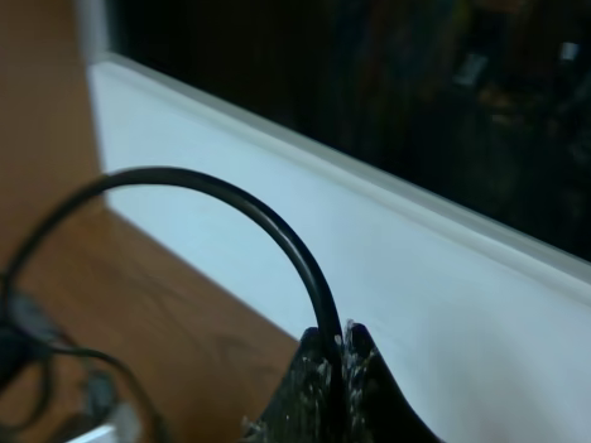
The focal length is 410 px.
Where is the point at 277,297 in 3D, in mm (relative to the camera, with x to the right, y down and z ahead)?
(-33, 146, 798)

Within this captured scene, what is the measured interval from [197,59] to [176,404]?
603 millimetres

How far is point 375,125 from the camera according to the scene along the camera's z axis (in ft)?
1.961

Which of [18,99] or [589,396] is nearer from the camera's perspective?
[589,396]

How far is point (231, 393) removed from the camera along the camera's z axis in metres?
0.696

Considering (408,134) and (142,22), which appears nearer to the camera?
(408,134)

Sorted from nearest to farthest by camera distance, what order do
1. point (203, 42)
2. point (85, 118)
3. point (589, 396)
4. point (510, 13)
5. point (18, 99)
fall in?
point (510, 13)
point (589, 396)
point (203, 42)
point (18, 99)
point (85, 118)

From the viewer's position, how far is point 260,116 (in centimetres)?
72.5

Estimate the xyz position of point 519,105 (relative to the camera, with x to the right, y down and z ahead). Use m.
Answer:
(0.269, -0.139, 0.469)

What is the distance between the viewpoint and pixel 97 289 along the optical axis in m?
0.862

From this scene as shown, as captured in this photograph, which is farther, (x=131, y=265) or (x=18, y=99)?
(x=131, y=265)

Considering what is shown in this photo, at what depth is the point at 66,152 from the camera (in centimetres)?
92.2

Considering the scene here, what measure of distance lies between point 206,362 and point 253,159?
0.368 meters

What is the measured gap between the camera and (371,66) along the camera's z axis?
568 millimetres

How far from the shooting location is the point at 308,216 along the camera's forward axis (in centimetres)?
66.7

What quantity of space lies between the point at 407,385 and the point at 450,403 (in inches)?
2.86

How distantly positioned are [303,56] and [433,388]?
1.836ft

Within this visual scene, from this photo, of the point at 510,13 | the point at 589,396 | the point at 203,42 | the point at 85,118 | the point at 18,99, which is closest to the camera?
the point at 510,13

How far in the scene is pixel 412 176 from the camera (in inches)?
23.19

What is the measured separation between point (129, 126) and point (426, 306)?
0.700m

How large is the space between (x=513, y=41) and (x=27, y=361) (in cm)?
56.1

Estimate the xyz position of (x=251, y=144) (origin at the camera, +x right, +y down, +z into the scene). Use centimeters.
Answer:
(-7.1, -12.8, 68.8)

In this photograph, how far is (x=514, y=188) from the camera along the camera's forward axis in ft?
1.665
